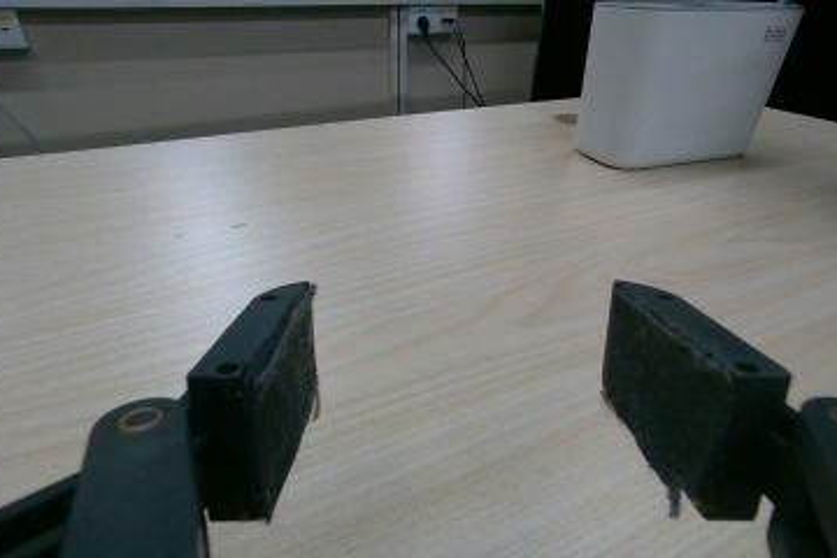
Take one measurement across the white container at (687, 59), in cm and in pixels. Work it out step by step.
Actual span ≈ 14.3 cm
Opposite edges: (584, 84), (770, 84)
Apparent span = 770 - 584 = 186 px
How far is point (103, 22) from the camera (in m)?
1.228
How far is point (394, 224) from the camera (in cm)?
31.8
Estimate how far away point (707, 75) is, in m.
0.360
